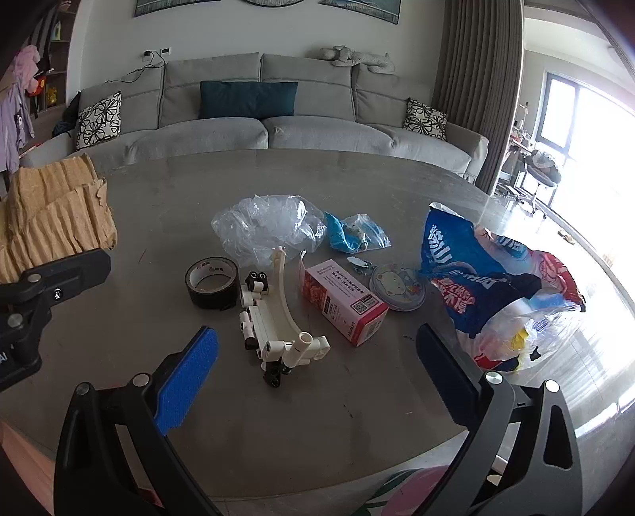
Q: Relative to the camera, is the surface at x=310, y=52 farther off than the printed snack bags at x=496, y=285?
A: yes
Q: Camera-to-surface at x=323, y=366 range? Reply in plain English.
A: Approximately 16.2 cm.
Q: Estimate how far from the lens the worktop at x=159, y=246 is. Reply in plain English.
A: Depth: 24.2 cm.
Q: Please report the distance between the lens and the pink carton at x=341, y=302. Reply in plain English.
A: It's roughly 17.3 cm from the lens.
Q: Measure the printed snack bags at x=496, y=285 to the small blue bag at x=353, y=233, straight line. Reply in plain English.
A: 17.1 cm or so.
